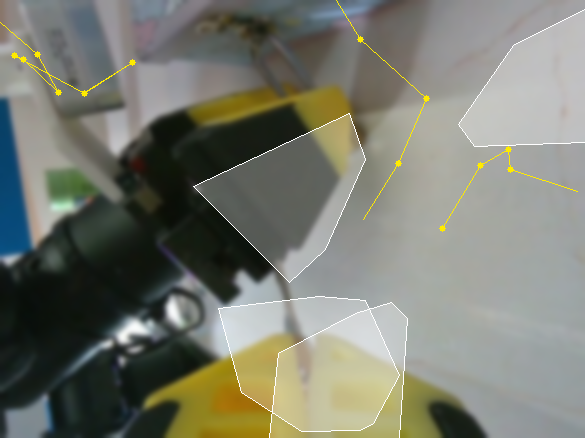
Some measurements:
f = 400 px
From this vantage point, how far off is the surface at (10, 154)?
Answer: Approx. 624 millimeters
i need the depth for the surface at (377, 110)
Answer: Approx. 190 millimeters
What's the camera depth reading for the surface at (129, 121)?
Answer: Approx. 546 millimeters
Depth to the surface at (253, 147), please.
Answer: Approx. 144 millimeters
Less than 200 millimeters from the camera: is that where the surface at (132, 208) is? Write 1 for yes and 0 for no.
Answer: 1
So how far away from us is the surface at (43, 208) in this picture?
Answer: Approx. 653 millimeters
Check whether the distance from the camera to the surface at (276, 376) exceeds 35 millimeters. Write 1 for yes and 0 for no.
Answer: 1
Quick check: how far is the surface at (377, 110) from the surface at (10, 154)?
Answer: Approx. 649 millimeters
